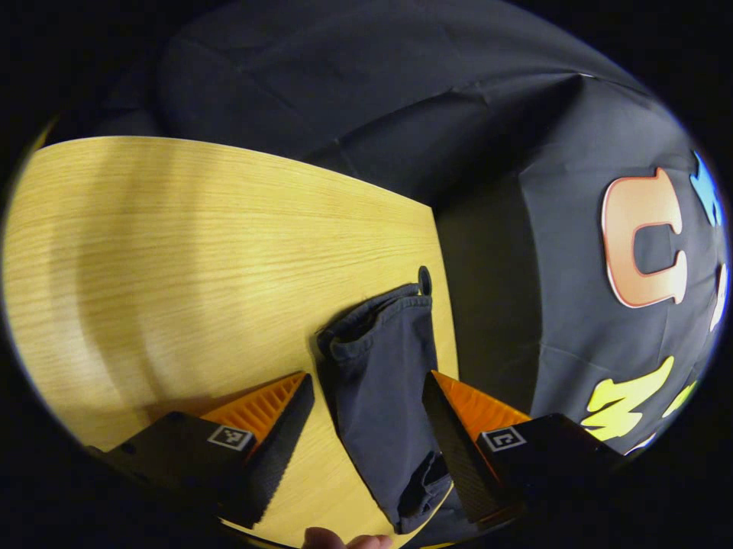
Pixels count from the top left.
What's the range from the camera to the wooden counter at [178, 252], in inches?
Approx. 4.3 in.
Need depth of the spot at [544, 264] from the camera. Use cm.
Approx. 32.7 cm.
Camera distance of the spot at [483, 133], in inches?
Approx. 13.1 in.
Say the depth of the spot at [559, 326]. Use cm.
Approx. 32.2 cm.
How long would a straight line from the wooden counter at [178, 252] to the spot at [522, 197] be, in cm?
Approx. 44.4 cm.
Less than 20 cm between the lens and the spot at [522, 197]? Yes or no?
No.
